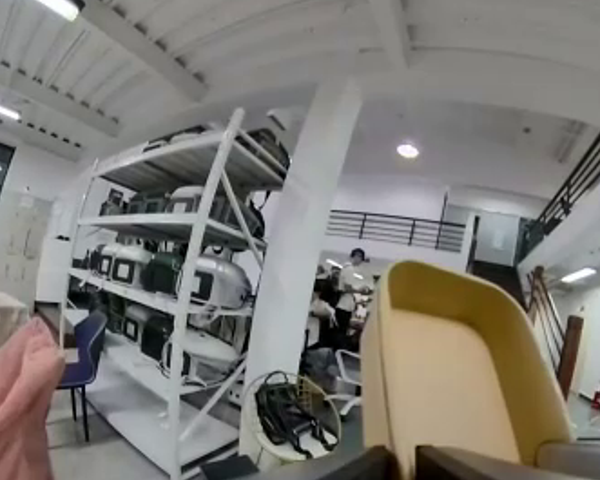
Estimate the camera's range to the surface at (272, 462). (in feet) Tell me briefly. About 3.9 feet from the camera.
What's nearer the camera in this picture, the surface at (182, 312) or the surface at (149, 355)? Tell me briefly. the surface at (182, 312)
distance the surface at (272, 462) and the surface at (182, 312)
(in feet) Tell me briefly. About 2.9 feet apart.
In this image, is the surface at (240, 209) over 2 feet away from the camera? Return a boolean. True
